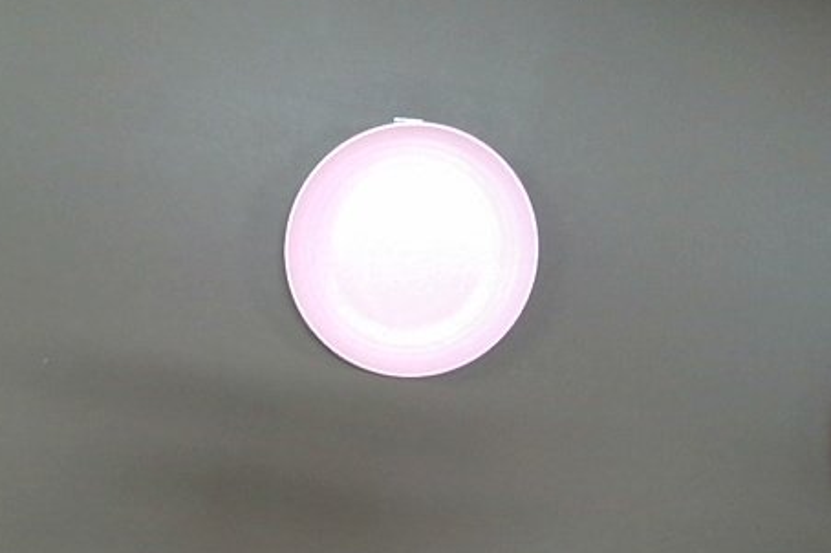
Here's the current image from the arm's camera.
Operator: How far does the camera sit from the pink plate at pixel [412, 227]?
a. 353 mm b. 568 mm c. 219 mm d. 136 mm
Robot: b
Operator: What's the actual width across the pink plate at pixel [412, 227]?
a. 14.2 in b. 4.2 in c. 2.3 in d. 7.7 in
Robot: d
